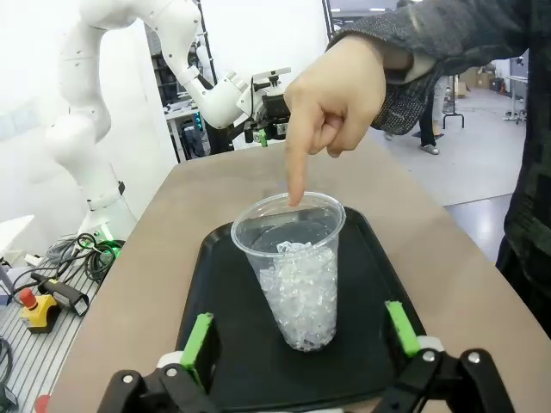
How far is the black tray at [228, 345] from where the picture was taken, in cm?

31.8

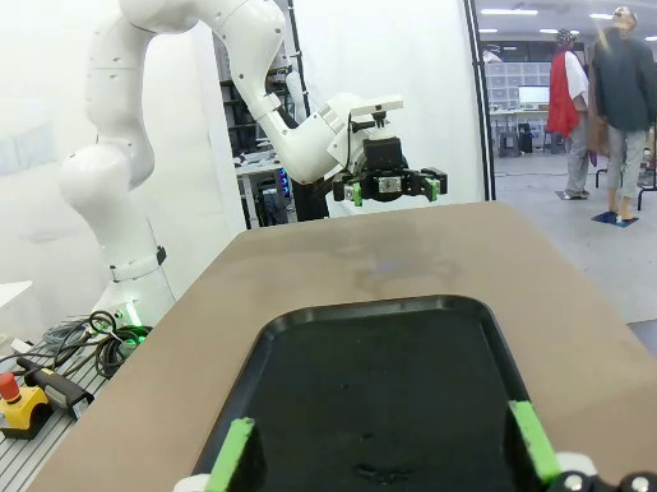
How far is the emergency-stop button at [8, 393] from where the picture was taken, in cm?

56.5

